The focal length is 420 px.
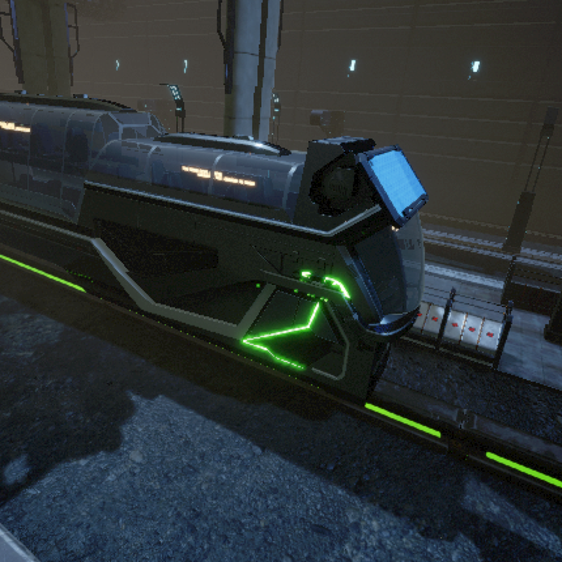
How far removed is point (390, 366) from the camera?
35.2 feet

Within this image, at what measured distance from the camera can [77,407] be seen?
348 inches

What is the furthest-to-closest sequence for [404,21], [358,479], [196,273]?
[404,21], [196,273], [358,479]

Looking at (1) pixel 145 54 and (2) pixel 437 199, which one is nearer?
(2) pixel 437 199

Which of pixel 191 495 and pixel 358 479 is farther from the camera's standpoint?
pixel 358 479

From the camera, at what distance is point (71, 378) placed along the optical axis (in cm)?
964

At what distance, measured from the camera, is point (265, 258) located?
26.5 feet

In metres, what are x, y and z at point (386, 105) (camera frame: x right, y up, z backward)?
(5.52, 9.49, -22.65)

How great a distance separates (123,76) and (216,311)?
2827 cm

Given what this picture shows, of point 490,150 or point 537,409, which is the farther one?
point 490,150

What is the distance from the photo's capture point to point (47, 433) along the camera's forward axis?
809cm

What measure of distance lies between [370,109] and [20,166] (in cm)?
1770

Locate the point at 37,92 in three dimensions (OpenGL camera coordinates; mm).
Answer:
(-10500, 8128, -16519)

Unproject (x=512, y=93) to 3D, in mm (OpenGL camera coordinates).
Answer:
(10712, 8842, -20353)

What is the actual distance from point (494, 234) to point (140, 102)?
21558mm

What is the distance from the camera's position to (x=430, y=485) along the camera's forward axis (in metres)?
8.24

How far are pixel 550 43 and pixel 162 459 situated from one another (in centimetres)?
2268

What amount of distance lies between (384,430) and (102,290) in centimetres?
803

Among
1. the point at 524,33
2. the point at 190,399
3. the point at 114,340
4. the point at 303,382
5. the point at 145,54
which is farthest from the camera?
the point at 145,54

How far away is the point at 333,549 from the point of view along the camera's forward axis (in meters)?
6.86

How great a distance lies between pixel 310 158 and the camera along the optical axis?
7336 millimetres

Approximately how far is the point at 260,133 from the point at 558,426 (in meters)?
11.1

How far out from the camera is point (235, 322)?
945cm
